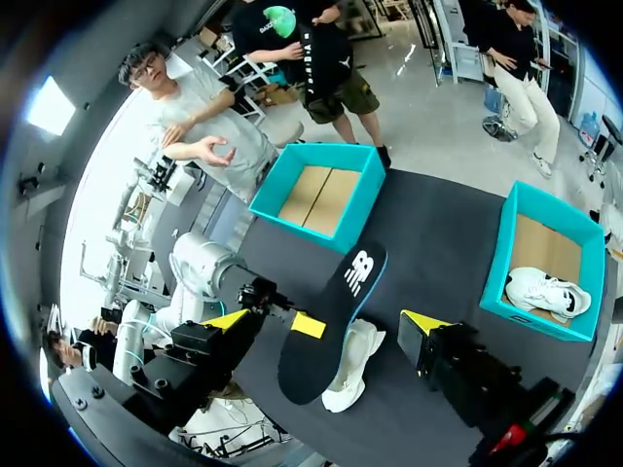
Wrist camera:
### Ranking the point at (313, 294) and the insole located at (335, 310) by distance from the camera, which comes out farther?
The point at (313, 294).

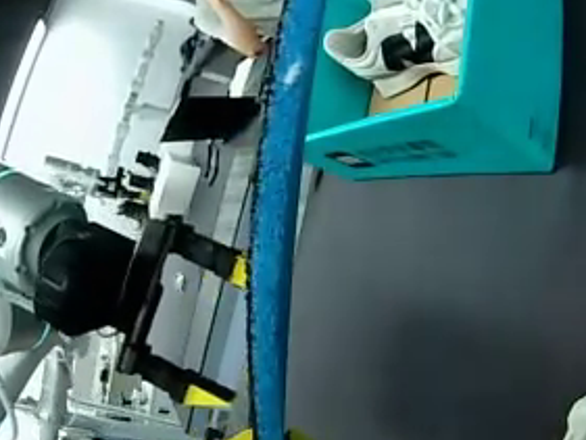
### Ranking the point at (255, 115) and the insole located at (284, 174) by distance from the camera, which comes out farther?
The point at (255, 115).

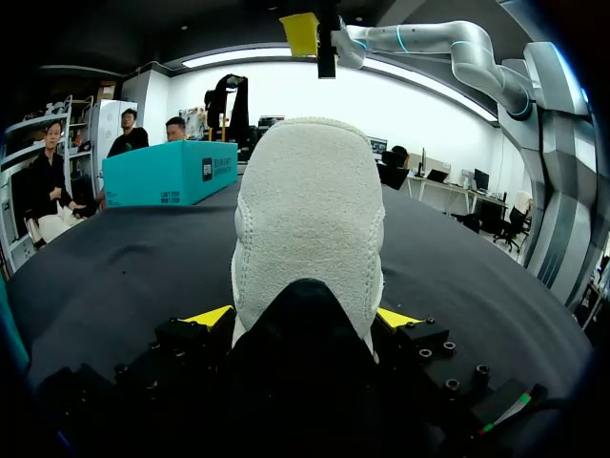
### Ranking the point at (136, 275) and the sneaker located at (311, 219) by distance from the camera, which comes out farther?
The point at (136, 275).

